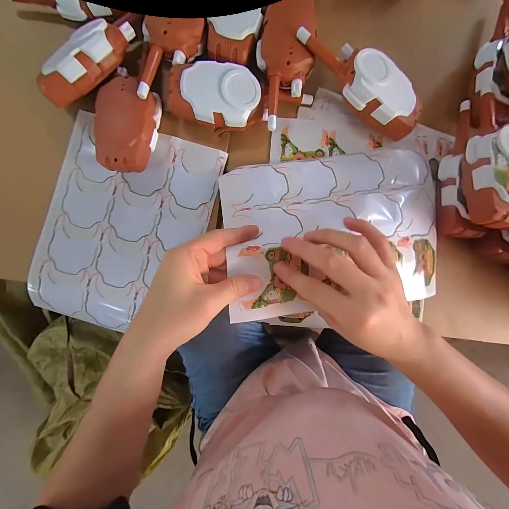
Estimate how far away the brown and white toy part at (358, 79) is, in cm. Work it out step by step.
Edges: (303, 26), (401, 139)
True span: about 17.9 cm
Span in pixels = sqrt((401 - 303)^2 + (139 - 26)^2) = 150 px
Focal length: about 220 px
Distance = focal length * true span / span in pixels = 220 * 17.9 / 150 = 26.3 cm
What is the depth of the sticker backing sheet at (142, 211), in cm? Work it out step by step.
Edges: (160, 134), (100, 327)
True span: about 25.9 cm
Span in pixels = sqrt((160 - 100)^2 + (327 - 134)^2) = 202 px
Distance = focal length * true span / span in pixels = 220 * 25.9 / 202 = 28.2 cm
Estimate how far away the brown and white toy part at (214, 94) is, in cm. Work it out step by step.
Edges: (167, 96), (262, 96)
True span: about 11.3 cm
Span in pixels = 262 - 167 = 95 px
Distance = focal length * true span / span in pixels = 220 * 11.3 / 95 = 26.2 cm
